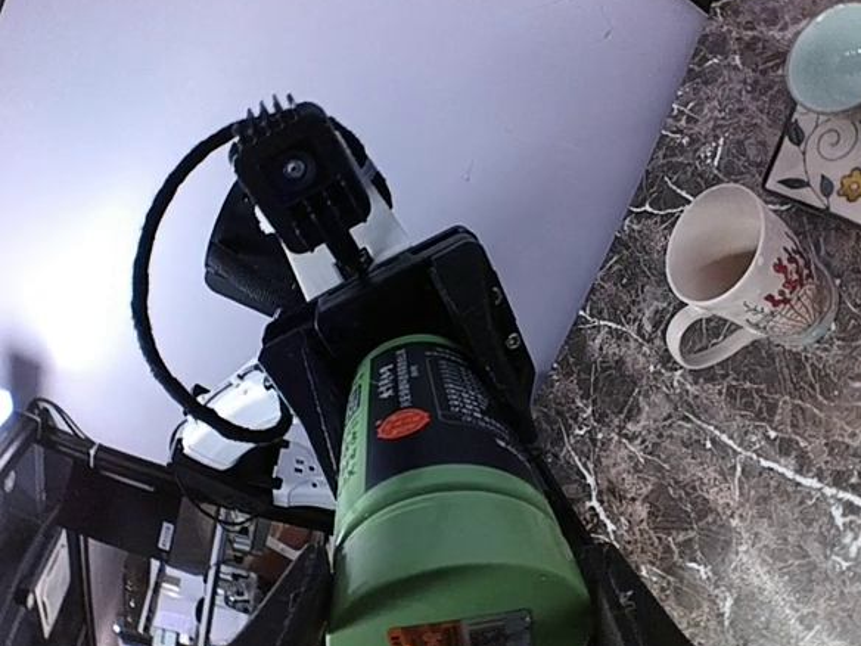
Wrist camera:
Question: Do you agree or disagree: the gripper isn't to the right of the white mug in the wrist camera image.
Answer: agree

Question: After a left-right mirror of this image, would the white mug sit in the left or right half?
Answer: left

